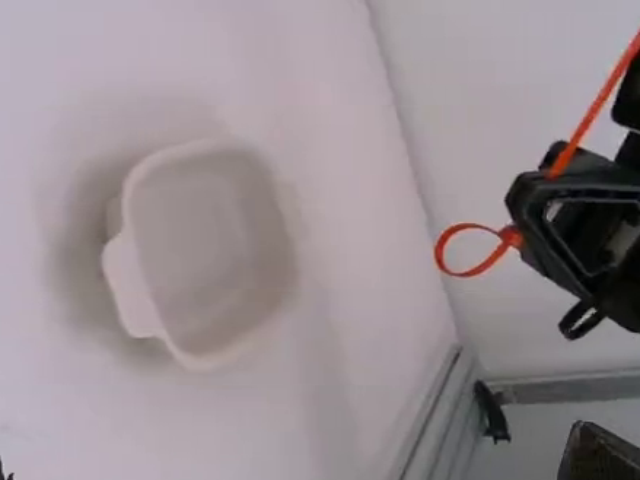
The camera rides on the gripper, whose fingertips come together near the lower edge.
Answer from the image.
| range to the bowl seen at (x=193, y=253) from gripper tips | 34.5 centimeters |
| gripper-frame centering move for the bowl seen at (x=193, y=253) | 6.6 centimeters to the left / 11.9 centimeters down |
